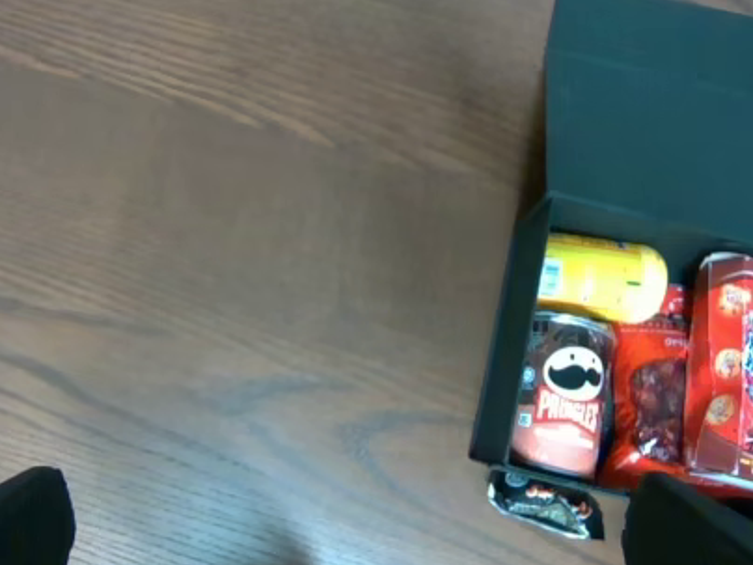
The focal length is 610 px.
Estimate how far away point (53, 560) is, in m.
0.092
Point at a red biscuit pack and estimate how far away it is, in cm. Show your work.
Pixel: (752, 312)
Edges: (748, 487), (750, 257)
Apparent size = √((750 − 748)² + (487 − 257)²) = 230 px
Real size ≈ 14.5 cm
Distance from the camera = focal length × real size ÷ apparent size = 610 × 14.5 ÷ 230 = 38.5 cm
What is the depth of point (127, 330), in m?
0.464
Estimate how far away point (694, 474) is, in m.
0.387
